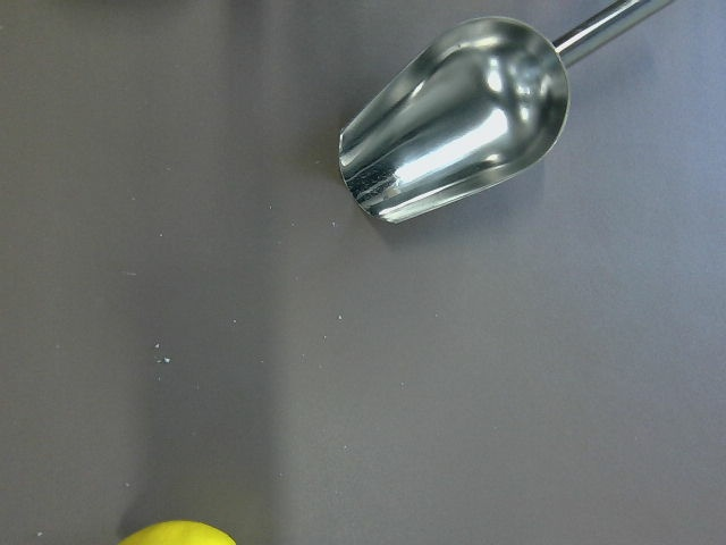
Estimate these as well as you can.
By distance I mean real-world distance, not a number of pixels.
Euclidean distance point (193,243) to point (93,410): 5.0in
point (528,282) z-depth: 13.9in
point-to-point distance point (466,114)–point (294,292): 6.2in
